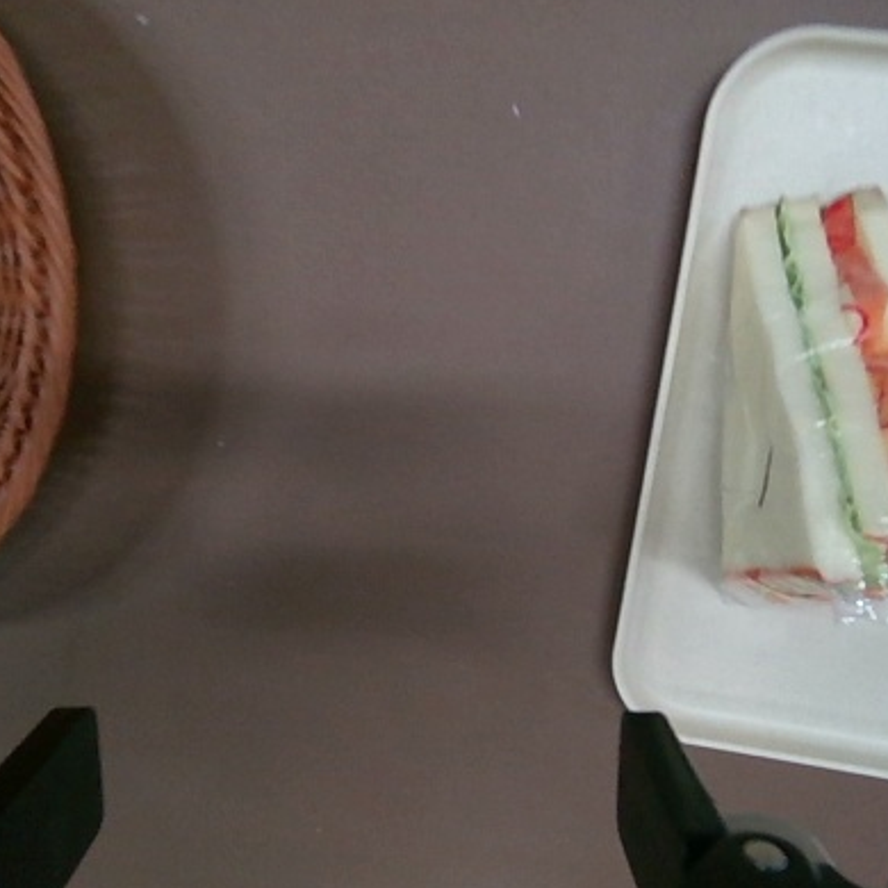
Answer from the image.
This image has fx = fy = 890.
1. Which side of the fingers is the sandwich seen at [848, 408] on, and how far over in mm?
Measured left/right from the fingertips, the sandwich seen at [848, 408] sits 134 millimetres right.
2. Determine the axial distance between the fingertips and the sandwich seen at [848, 408]. Report lengths in mm.
Depth-wise, along the approach, the sandwich seen at [848, 408] lies in front of the fingers by 100 millimetres.
